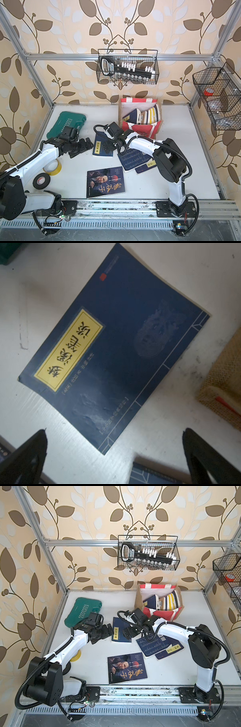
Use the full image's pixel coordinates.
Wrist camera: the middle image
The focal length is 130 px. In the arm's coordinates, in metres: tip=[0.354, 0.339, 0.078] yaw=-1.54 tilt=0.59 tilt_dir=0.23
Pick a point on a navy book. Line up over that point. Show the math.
Navy book: at (113, 343)
Spot straight below the gripper: (119, 414)
Offset right in the picture ≈ -0.006 m
Offset up in the picture ≈ 0.077 m
Picture right, in the arm's axes = (cos(yaw), sin(yaw)) = (cos(-1.54), sin(-1.54)) = (0.031, -1.000)
Picture up, in the arm's axes = (-sin(yaw), cos(yaw)) = (1.000, 0.031)
Move = offset right × picture right + offset up × picture up = -0.006 × (0.031, -1.000) + 0.077 × (1.000, 0.031) = (0.077, 0.008) m
New position = tip + move = (0.354, 0.339) + (0.077, 0.008) = (0.431, 0.347) m
Length of the move = √(0.077² + 0.008²) = 0.077 m
Lined up to begin with (within 0.02 m)? 0.077 ≥ 0.02, so no
